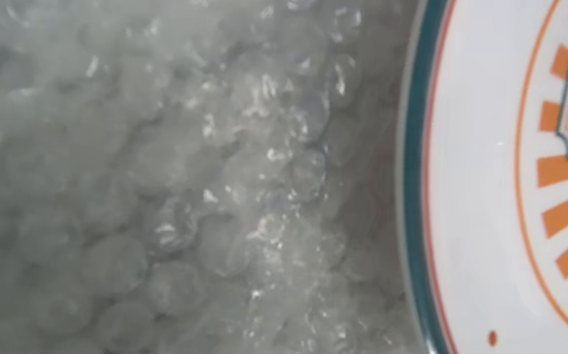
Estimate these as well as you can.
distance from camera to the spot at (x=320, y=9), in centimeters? It's 9.2 cm away.
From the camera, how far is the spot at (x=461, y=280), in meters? I'd estimate 0.091 m.
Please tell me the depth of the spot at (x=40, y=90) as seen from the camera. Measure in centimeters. About 7.4 cm.
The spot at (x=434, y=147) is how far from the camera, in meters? Somewhere near 0.088 m.
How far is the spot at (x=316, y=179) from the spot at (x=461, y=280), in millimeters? Roughly 33 mm.
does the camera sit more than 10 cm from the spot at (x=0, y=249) No.
